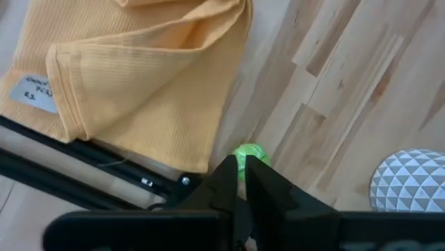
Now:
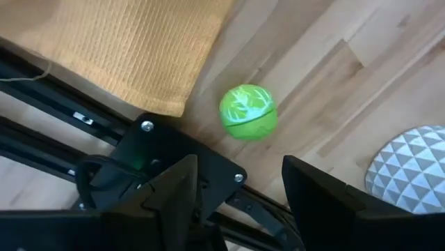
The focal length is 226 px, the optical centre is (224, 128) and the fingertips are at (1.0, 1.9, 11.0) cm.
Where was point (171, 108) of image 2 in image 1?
[199, 167]
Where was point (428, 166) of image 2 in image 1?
[406, 179]
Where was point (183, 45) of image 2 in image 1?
[202, 128]
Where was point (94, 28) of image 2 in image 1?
[152, 128]
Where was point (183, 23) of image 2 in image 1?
[200, 116]
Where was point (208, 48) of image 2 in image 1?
[216, 127]
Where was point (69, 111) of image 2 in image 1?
[139, 178]
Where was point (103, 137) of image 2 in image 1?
[159, 193]
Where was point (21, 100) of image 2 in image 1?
[113, 174]
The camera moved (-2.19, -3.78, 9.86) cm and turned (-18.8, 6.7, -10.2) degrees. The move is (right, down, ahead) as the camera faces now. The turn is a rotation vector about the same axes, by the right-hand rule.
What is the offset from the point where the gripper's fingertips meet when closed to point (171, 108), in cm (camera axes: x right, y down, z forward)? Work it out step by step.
In image 1: (199, 167)
Lens distortion: small
With the camera's turn undone = (199, 167) rotated by (18.8, -6.7, 10.2) degrees = (172, 85)
Shift in y = 85 − 108 = -23 px
Pixels from centre = 85 − 128 = -43 px
Depth = (focal length × move down − pixels from centre × move ahead) / shift = (226 × (-3.78) − (-43) × 9.86) / (-23) = (-854.28 − (-423.98)) / (-23) = -430.3 / (-23) = 18.7 cm
Right of the camera = (x − centre x) × depth / focal length = (171 − 224) × 18.7 / 226 = -4.4 cm
Down from the camera = (y − centre y) × depth / focal length = (108 − 128) × 18.7 / 226 = -1.7 cm
Offset = (right, down, depth) − fingertips = (-4.4, -1.7, 18.7) − (1.0, 1.9, 11.0) = (-5.4, -3.6, 7.7) cm
Between the fingers? no
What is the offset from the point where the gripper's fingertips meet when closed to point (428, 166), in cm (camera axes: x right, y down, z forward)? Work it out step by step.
In image 1: (406, 179)
Lens distortion: small
With the camera's turn undone = (406, 179) rotated by (18.8, -6.7, 10.2) degrees = (356, 129)
Shift in x = 356 − 428 = -72 px
Pixels from centre = 356 − 224 = 132 px
Depth = (focal length × move right − pixels from centre × move ahead) / shift = (226 × (-2.19) − 132 × 9.86) / (-72) = (-494.94 − 1301.52) / (-72) = -1796.46 / (-72) = 25.0 cm
Right of the camera ≈ 23.0 cm
Down from the camera ≈ 4.3 cm
Offset = (right, down, depth) − fingertips = (23.0, 4.3, 25.0) − (1.0, 1.9, 11.0) = (22.0, 2.4, 14.0) cm
Between the fingers? no
